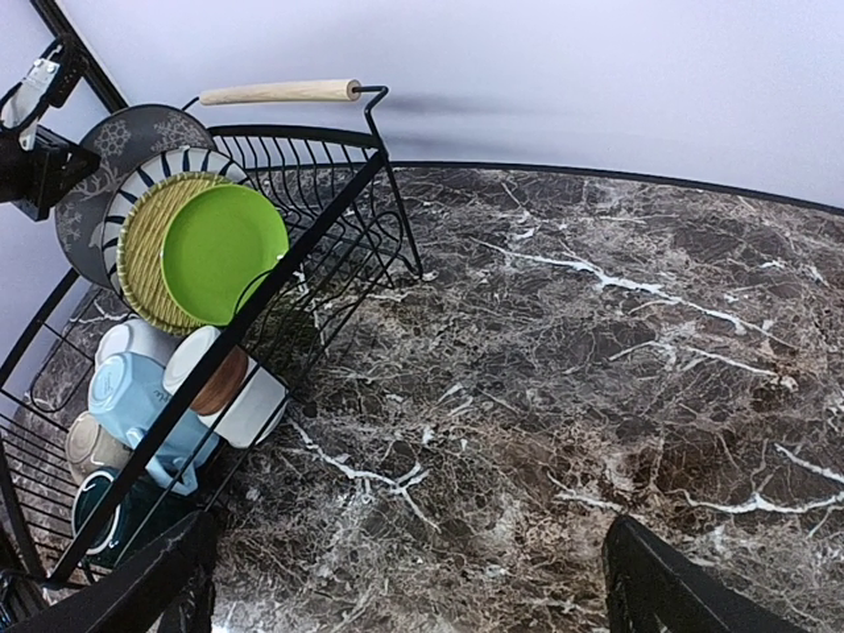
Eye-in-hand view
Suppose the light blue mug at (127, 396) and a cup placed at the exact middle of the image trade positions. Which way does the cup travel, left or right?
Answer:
left
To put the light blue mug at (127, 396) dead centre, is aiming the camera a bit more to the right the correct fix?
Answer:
no
